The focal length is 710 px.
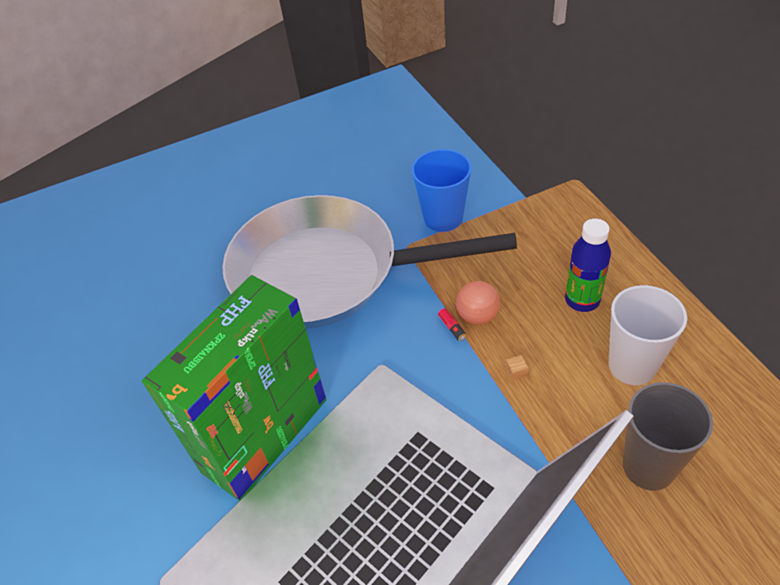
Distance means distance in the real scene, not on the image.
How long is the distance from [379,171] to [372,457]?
0.514 meters

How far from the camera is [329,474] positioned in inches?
31.96

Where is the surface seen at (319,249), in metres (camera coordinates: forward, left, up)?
(1.052, 0.104, 0.063)

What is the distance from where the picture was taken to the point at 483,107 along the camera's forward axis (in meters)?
2.694

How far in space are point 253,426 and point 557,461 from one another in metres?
0.321

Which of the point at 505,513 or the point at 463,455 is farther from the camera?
the point at 463,455

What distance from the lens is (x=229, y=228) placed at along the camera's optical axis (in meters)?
1.104

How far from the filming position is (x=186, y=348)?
705mm

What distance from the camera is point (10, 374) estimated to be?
0.957 metres

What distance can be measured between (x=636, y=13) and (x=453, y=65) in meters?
0.841

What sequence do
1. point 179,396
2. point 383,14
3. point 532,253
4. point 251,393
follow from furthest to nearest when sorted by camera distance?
point 383,14, point 532,253, point 251,393, point 179,396

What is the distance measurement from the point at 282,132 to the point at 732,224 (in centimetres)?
157.4

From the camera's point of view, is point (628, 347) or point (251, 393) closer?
point (251, 393)

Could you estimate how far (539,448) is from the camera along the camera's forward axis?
82.2 cm

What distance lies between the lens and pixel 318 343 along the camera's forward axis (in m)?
0.947

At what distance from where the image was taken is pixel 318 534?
2.519ft

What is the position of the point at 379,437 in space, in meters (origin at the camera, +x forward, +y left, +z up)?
(0.836, 0.013, -0.170)
